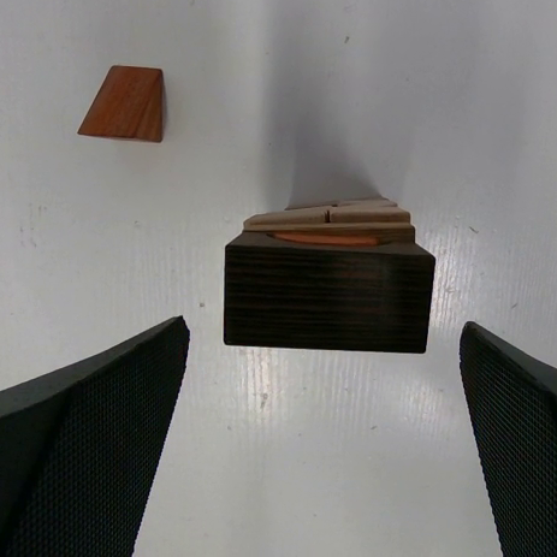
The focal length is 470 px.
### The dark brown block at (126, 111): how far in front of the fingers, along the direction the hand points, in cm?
14.4 cm

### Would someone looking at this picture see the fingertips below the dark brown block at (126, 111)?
yes

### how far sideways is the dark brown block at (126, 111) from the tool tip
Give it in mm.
left: 111 mm

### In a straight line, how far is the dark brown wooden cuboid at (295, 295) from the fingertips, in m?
0.019 m

